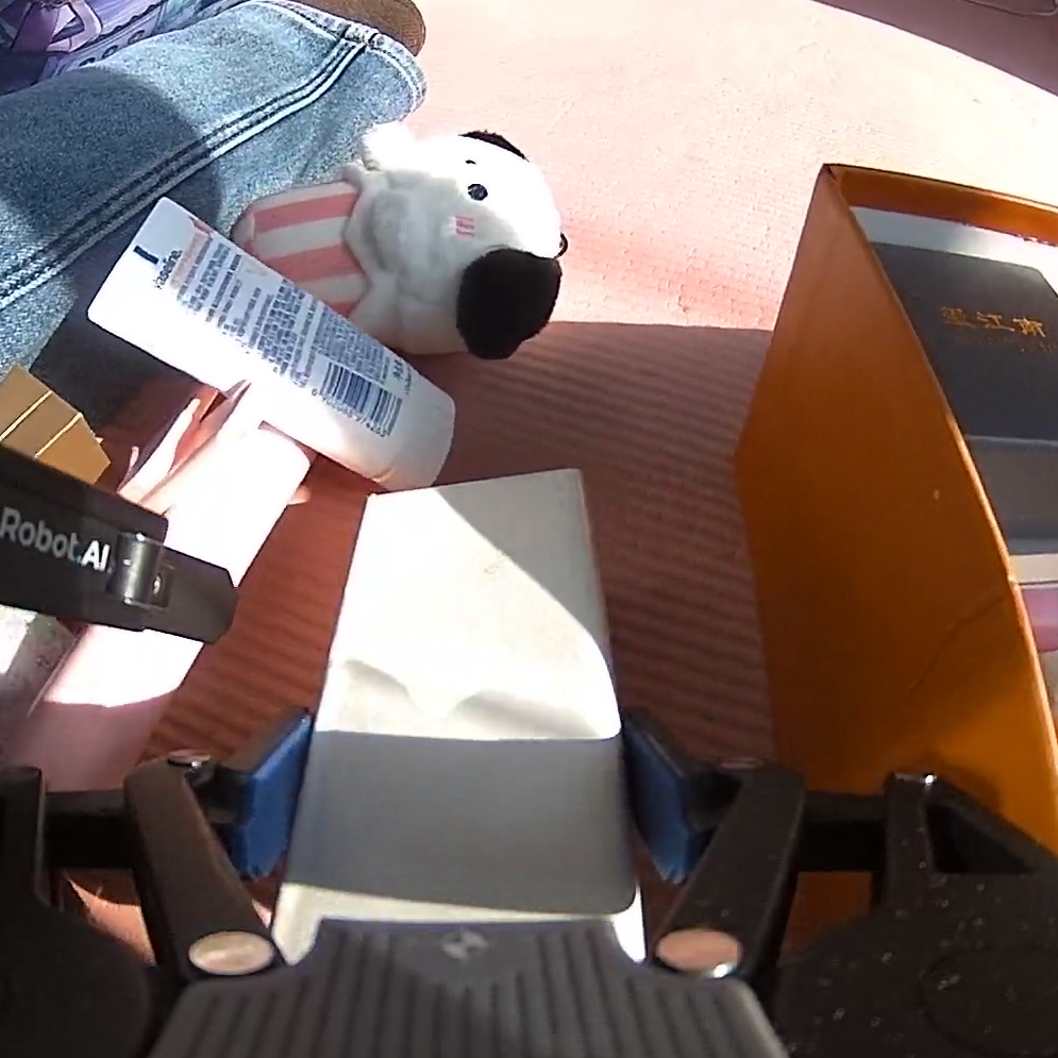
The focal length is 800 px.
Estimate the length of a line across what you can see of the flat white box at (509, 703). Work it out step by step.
Actual span ≈ 4.9 cm
Edges: (315, 720), (615, 694)
Apparent span = √((615 − 315)² + (720 − 694)²) = 301 px
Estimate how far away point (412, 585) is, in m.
0.15
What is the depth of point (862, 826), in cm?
8.0
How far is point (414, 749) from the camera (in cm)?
12.1
